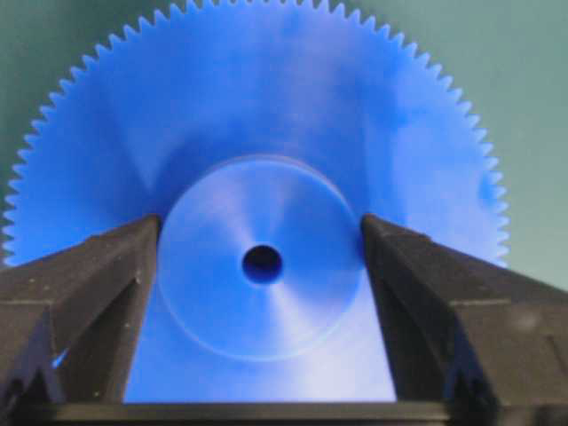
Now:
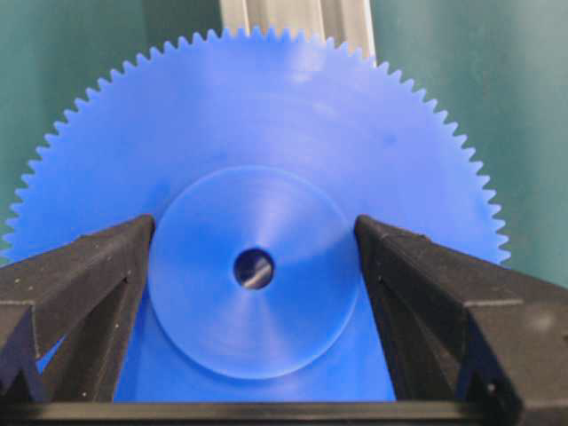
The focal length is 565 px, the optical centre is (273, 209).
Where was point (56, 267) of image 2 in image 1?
on the gripper
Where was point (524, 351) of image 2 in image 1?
on the gripper
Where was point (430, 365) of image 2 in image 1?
on the gripper
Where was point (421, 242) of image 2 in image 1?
on the gripper
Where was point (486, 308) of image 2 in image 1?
on the gripper
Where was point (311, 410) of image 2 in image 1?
on the gripper
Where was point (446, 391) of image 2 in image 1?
on the gripper
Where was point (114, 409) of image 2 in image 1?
on the gripper
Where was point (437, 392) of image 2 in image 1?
on the gripper
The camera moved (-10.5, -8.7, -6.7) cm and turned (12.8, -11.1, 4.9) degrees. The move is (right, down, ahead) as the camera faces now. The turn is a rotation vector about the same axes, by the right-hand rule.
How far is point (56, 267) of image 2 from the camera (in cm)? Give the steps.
Same point in image 1: it moves with the camera, so can't triangulate
Depth by eye ≈ 10.6 cm
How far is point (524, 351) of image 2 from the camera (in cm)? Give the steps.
Same point in image 1: it moves with the camera, so can't triangulate
Depth by eye ≈ 7.9 cm
